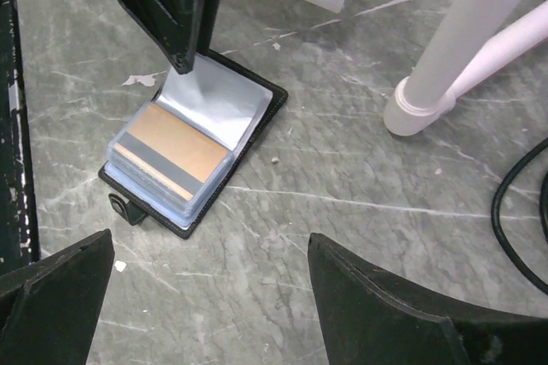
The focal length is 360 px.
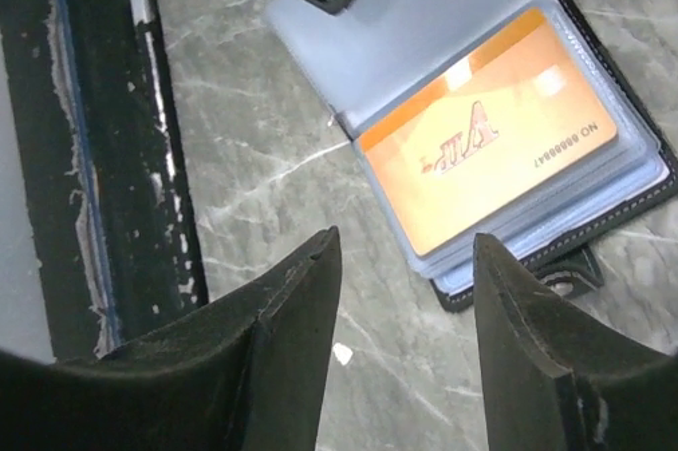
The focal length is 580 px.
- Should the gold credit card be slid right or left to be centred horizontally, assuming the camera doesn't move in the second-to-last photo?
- right
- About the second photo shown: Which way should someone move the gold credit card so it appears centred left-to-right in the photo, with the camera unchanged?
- left
